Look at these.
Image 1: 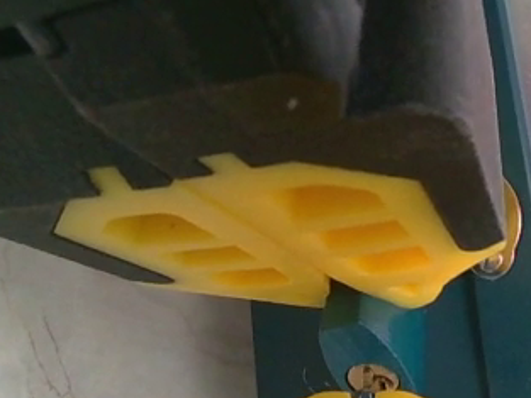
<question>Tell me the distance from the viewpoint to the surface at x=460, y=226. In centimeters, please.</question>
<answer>6.4 cm.</answer>
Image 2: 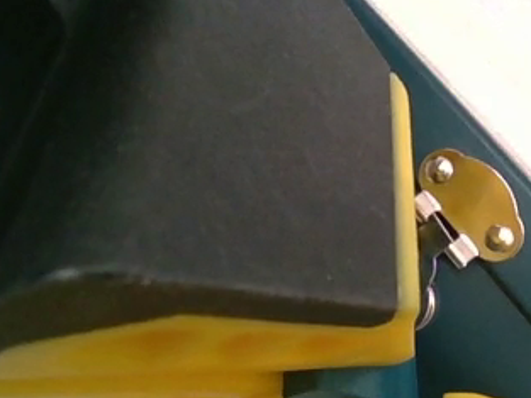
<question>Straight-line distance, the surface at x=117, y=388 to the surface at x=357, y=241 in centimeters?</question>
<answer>2.9 cm.</answer>
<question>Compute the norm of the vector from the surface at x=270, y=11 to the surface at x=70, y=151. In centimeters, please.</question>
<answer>2.9 cm.</answer>
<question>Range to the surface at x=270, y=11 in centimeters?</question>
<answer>6.7 cm.</answer>
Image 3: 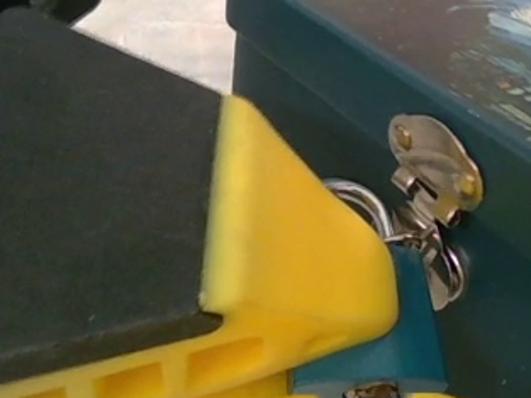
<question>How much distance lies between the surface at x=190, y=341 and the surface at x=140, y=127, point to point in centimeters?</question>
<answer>2.9 cm.</answer>
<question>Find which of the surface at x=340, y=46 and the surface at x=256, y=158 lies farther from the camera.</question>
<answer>The surface at x=340, y=46.</answer>
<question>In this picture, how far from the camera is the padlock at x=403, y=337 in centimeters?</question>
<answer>9.8 cm.</answer>
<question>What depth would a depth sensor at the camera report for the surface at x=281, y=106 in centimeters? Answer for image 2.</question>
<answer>6.2 cm.</answer>
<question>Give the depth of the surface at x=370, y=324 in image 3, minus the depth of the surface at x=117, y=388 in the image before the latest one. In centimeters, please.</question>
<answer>2.4 cm.</answer>
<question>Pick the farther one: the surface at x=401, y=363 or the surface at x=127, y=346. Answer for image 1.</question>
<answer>The surface at x=127, y=346.</answer>
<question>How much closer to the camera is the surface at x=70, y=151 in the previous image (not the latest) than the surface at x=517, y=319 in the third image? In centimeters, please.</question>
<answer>5.9 cm.</answer>
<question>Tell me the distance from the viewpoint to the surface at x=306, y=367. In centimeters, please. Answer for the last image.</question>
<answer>9.5 cm.</answer>
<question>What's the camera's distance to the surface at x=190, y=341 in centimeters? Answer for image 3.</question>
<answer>7.6 cm.</answer>
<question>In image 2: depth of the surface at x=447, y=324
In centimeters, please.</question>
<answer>11.8 cm.</answer>
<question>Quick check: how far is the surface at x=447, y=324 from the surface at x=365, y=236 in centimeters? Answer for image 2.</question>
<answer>6.2 cm.</answer>
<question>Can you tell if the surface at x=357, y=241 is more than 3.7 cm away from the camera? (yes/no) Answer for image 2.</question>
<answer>Yes.</answer>
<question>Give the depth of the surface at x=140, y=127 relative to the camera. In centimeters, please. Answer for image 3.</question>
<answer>8.9 cm.</answer>
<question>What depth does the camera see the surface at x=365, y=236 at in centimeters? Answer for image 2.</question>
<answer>6.4 cm.</answer>
